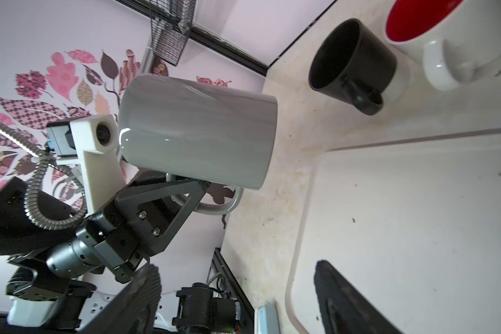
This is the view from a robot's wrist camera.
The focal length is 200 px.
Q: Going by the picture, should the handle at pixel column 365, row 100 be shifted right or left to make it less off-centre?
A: left
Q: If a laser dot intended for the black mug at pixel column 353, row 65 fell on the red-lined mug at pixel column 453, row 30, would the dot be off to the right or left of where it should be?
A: right
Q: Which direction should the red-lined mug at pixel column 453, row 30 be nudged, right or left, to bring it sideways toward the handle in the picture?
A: left
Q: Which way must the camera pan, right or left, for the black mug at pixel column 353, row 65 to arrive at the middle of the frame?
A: right
